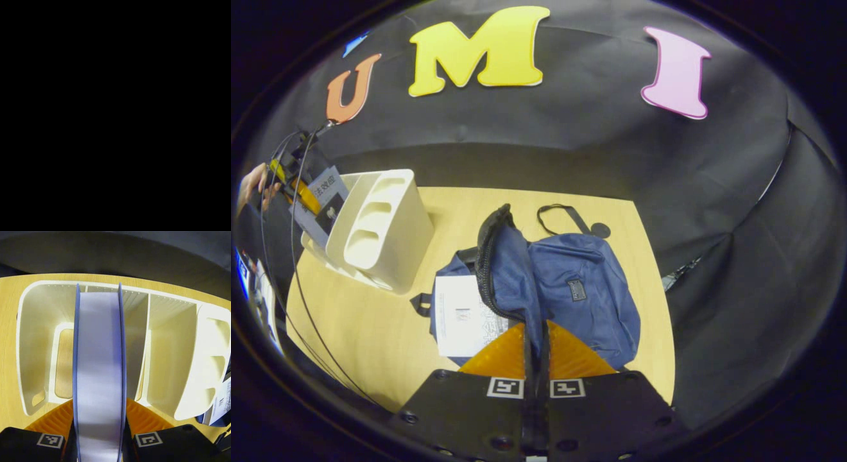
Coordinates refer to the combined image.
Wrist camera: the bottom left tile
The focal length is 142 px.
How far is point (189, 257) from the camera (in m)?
0.211
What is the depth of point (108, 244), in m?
0.212
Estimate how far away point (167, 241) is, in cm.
18.2
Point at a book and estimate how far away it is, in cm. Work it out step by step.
Position in the image: (100, 367)
Edges: (72, 375), (125, 374)
Apparent span = √((125 - 72)² + (375 - 374)²) = 53 px
Physical span ≈ 4.0 cm
Distance from the camera = focal length × physical span / apparent span = 142 × 4.0 / 53 = 10.7 cm
